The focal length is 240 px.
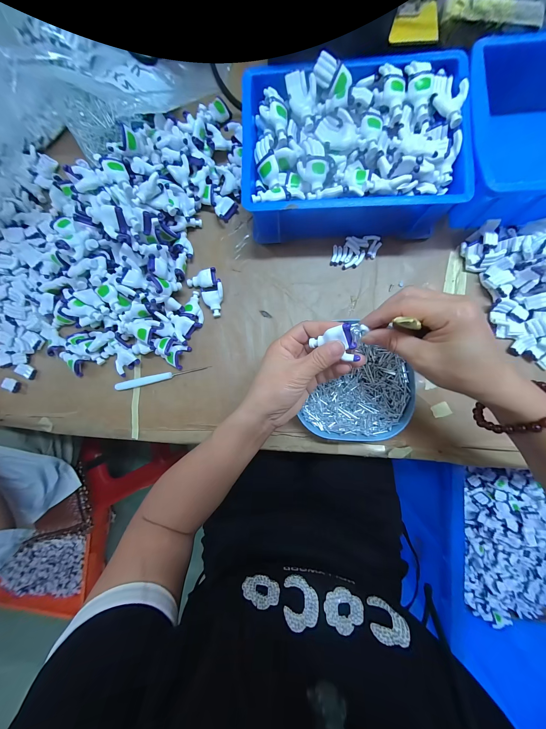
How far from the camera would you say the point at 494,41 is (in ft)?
0.87

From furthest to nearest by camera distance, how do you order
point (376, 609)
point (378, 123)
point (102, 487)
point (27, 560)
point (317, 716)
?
point (27, 560)
point (102, 487)
point (378, 123)
point (376, 609)
point (317, 716)

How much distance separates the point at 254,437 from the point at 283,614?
14.3cm

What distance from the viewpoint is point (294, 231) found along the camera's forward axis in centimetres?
32.2

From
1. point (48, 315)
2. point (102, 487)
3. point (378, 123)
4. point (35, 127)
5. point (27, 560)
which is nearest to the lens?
point (378, 123)

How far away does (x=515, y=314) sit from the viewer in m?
0.30

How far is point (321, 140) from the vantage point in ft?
0.89

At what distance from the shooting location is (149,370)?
0.34 meters

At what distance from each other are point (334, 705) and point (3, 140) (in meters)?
0.75

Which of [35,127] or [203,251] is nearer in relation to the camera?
[203,251]

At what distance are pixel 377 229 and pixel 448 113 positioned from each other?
0.12 metres

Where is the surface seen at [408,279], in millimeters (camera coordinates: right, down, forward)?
(184, -116, 322)

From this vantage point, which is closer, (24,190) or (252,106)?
(252,106)

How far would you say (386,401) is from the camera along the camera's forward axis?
11.50 inches

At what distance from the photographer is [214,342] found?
33.4 centimetres

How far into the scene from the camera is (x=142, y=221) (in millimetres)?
291

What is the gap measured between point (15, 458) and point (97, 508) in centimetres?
27.5

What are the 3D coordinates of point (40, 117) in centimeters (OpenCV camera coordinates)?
(-38.1, -40.4, 38.7)

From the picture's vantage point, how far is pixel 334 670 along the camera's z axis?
0.17 m

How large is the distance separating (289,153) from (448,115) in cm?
17.5

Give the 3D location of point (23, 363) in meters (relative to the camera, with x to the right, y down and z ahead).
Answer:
(-0.392, -0.002, 0.371)

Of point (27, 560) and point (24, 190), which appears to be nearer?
point (24, 190)

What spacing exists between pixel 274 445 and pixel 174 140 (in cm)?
44.1
